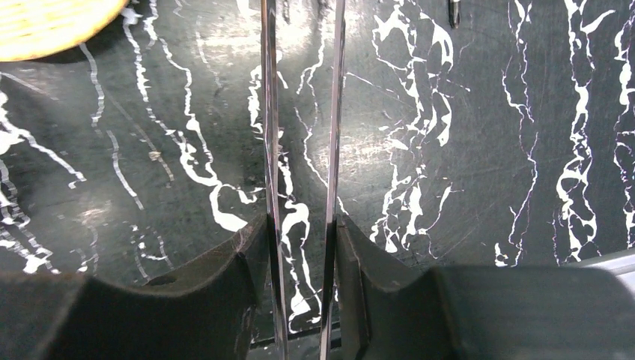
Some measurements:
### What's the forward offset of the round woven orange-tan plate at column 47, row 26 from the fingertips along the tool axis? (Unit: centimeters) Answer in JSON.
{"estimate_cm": 8.7}

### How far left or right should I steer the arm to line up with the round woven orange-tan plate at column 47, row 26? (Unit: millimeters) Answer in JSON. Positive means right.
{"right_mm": -130}

